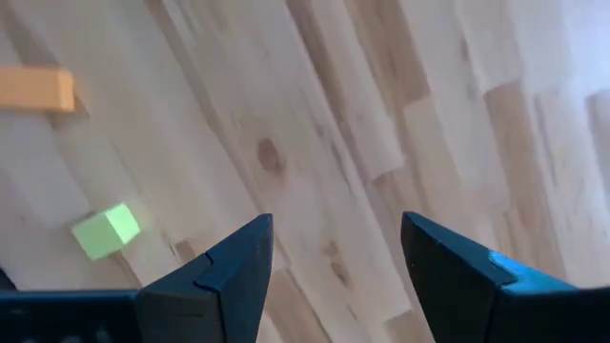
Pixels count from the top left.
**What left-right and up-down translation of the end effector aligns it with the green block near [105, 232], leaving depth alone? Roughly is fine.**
left 17 cm, down 7 cm

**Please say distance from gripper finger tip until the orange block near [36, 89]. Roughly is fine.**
26 cm

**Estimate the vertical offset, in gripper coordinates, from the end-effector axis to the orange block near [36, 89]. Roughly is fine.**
up 3 cm

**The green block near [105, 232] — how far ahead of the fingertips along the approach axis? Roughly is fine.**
11 cm

